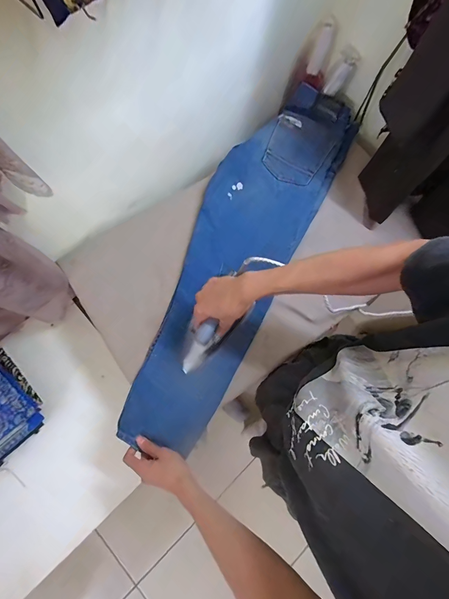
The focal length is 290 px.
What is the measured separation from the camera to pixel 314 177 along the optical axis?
0.72m

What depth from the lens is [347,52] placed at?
2.216ft

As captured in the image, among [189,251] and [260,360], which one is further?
[189,251]

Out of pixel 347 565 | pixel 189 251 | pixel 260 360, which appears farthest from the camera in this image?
pixel 189 251

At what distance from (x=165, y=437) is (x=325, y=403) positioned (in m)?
0.36

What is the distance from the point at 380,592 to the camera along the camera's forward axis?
216 millimetres

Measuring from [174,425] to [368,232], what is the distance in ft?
2.07

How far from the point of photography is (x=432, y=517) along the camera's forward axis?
0.20m

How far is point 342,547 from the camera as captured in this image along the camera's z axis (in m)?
0.26

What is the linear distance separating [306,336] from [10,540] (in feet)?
2.56

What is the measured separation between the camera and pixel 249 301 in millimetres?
480

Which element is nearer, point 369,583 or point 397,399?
point 369,583

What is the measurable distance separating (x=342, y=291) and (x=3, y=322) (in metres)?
0.70

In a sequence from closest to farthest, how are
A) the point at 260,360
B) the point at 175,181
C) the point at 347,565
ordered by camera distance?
the point at 347,565
the point at 260,360
the point at 175,181

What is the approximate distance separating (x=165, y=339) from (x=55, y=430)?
1.260ft

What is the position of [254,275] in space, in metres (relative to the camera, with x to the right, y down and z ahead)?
(0.051, -0.041, 0.485)

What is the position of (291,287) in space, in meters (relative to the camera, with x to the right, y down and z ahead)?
(0.103, -0.019, 0.447)

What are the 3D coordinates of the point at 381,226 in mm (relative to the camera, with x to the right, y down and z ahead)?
(368, -171, 683)

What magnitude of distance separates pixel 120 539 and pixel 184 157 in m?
1.61

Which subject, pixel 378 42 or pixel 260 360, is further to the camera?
pixel 378 42

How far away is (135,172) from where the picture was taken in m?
0.69

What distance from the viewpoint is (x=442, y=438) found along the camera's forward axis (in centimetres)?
23.4

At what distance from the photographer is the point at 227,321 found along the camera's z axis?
20.45 inches
